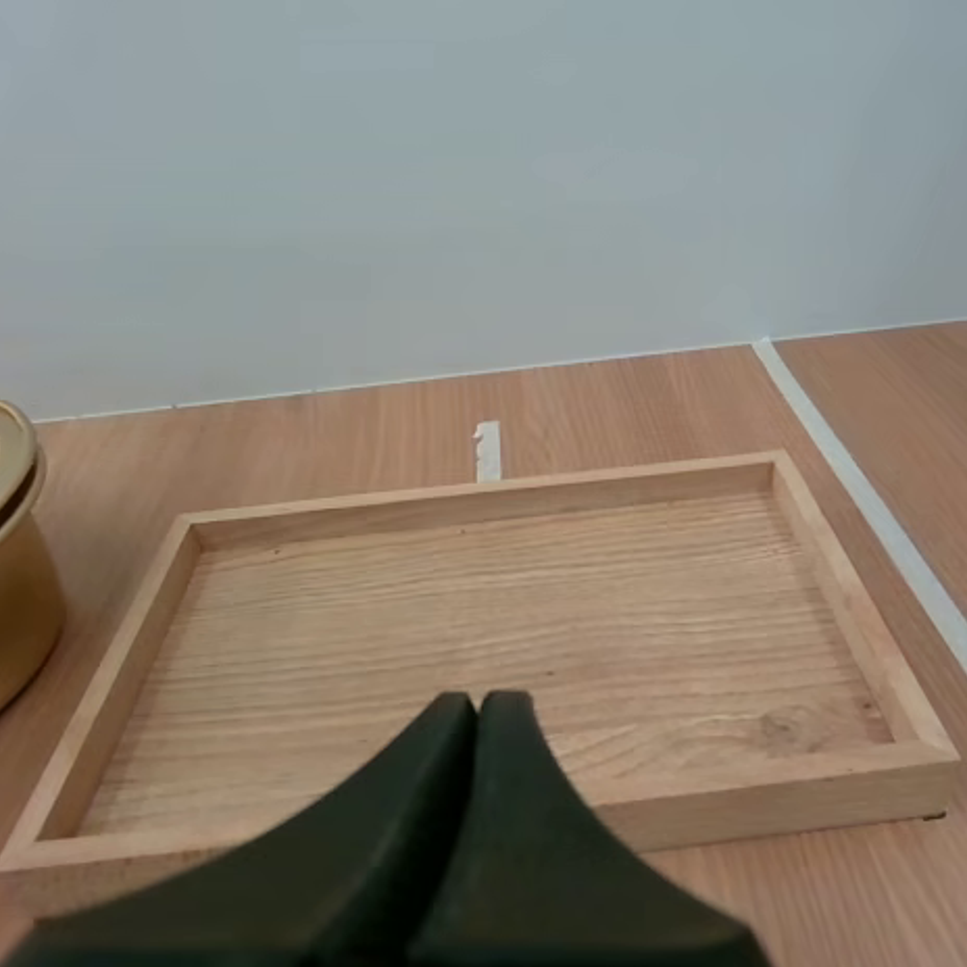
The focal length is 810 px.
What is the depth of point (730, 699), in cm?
25.9
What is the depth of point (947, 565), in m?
0.31
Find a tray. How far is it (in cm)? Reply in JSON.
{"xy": [688, 626], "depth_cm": 28.7}
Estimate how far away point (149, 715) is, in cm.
27.0
